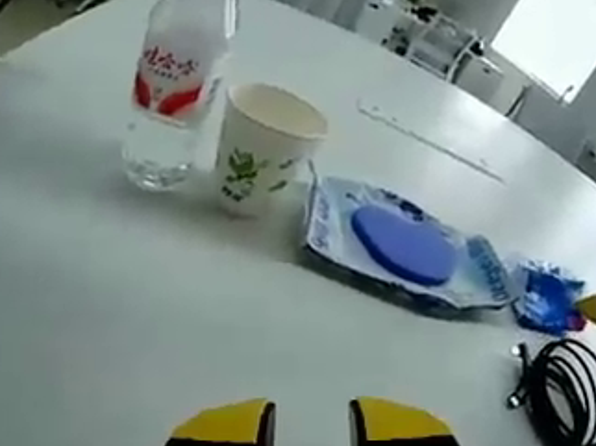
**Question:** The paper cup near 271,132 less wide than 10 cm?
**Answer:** Yes.

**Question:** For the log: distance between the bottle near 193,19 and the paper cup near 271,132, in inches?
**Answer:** 3.3 in.

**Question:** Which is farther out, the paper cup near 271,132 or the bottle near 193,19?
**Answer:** The paper cup.

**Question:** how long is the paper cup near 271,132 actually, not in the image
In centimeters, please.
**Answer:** 9.4 cm.

